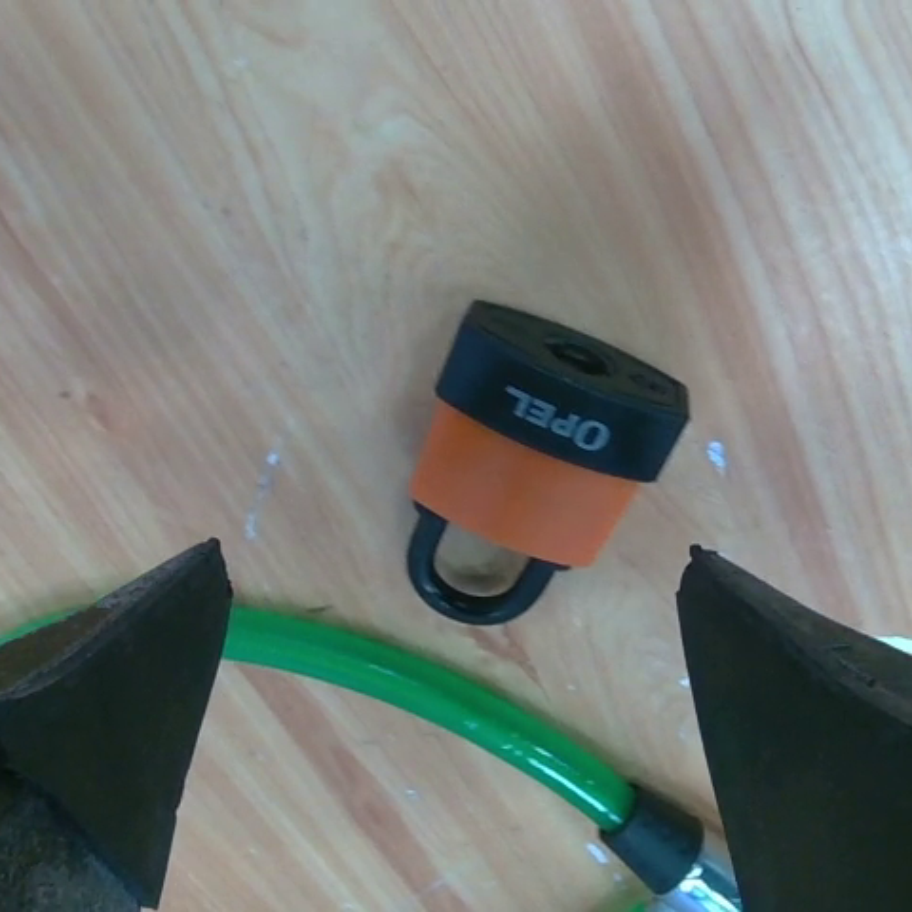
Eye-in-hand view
| lens-to-padlock located at (561, 417) distance | 15 cm |
| left or right from the fingertips to the padlock located at (561, 417) | right |
